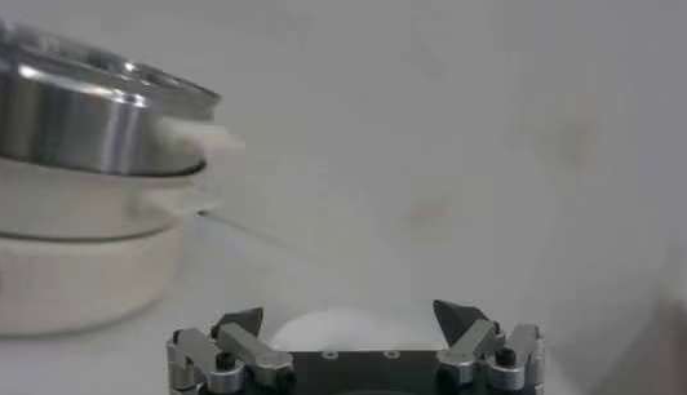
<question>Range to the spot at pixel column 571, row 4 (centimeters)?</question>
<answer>58.9 centimeters</answer>
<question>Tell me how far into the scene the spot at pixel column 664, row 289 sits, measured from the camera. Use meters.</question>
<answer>0.595 meters</answer>
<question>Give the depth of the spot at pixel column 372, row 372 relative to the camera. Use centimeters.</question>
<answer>15.4 centimeters</answer>
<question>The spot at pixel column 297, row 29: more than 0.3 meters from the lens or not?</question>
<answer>Yes</answer>
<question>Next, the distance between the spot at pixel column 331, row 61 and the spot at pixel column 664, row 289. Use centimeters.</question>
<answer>57.4 centimeters</answer>
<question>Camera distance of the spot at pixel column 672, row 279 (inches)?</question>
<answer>23.3 inches</answer>
